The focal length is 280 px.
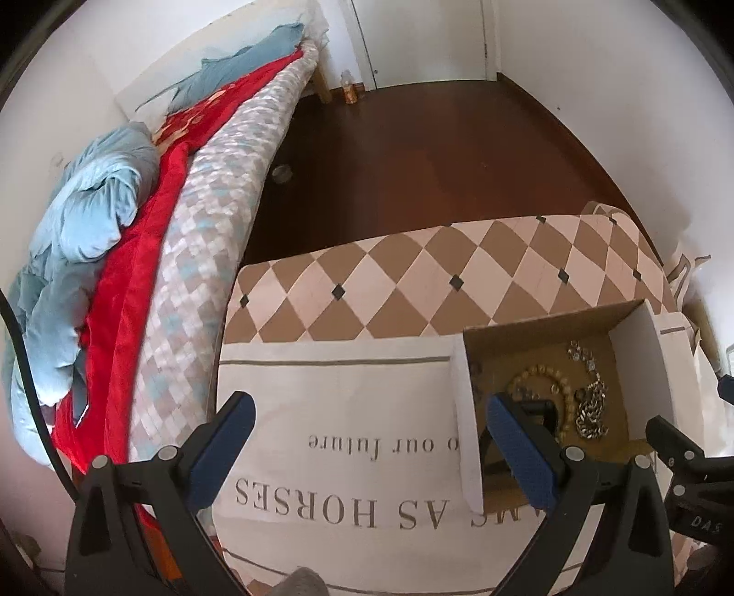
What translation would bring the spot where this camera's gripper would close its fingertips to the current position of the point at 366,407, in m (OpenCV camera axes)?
(-0.002, 0.049, 0.106)

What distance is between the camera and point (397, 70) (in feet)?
4.44

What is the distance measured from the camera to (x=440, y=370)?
236 mm

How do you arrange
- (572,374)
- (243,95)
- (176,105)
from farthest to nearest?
(176,105)
(243,95)
(572,374)

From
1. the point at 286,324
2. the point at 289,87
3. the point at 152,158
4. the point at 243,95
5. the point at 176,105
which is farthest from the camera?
the point at 176,105

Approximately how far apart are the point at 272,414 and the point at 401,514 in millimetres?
152

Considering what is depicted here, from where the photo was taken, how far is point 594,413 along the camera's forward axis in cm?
18.0

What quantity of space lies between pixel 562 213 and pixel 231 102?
1.20 metres

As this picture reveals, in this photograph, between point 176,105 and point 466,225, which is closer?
point 466,225

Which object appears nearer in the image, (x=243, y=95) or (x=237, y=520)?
(x=237, y=520)

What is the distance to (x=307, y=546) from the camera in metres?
0.19

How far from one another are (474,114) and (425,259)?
1403 millimetres

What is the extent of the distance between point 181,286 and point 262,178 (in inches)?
12.00

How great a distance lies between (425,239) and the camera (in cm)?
29.7

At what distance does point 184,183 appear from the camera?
441 millimetres

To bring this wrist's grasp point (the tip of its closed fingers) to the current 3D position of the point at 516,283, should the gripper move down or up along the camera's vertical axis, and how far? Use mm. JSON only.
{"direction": "up", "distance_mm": 63}

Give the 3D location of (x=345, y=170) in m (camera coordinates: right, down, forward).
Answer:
(-0.100, -0.604, 1.100)

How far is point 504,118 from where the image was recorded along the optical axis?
1099 mm

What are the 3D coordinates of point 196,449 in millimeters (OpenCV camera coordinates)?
(-53, 42, 67)

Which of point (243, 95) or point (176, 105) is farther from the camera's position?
point (176, 105)

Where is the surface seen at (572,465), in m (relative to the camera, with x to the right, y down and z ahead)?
(0.059, 0.044, 0.056)

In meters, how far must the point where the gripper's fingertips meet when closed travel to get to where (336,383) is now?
0.13

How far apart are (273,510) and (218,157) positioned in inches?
25.00

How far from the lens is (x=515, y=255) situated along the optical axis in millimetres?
267

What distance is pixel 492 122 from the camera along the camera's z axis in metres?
1.09

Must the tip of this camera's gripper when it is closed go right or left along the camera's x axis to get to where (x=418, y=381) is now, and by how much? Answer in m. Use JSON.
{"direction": "right", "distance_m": 0.043}

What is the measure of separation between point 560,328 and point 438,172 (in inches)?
38.72
